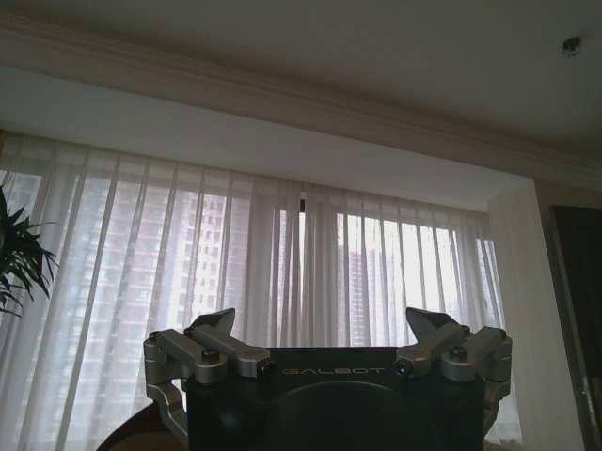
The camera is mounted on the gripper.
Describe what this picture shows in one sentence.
A dark robot gripper with grey metal fingers is seen in a room, in front of a wide window covered by sheer white curtains, with tall buildings outside and part of a plant at the left.
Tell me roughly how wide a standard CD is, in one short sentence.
A standard CD is about 12 centimetres across.
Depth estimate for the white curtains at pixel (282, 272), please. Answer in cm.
Approx. 262 cm
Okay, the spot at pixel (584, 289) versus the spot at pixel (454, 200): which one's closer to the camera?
The spot at pixel (584, 289)
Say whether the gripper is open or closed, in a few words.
Open, with the fingers apart.
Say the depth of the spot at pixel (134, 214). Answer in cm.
Approx. 238 cm
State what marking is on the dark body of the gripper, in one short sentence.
It has the word "GALBOT" on it in light letters.
